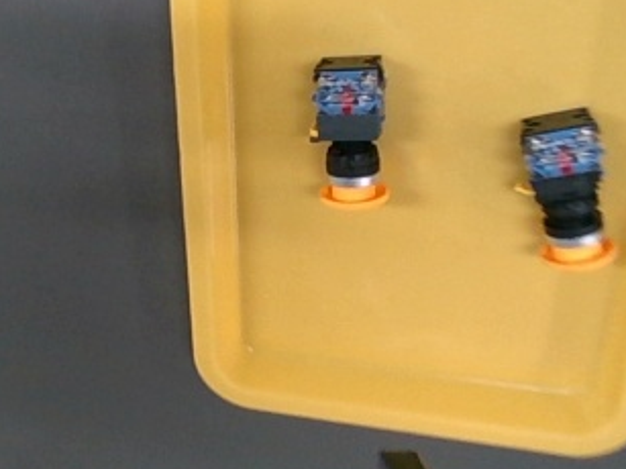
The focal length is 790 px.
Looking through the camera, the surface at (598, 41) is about 41 cm away.
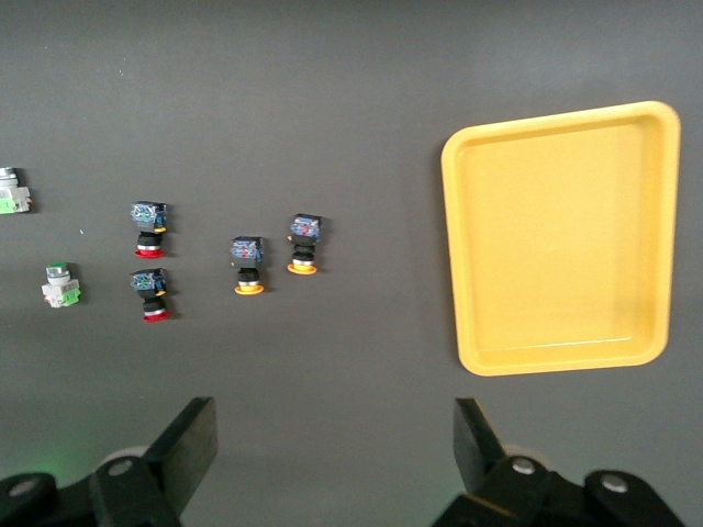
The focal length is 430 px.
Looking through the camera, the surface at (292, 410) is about 68 cm away.
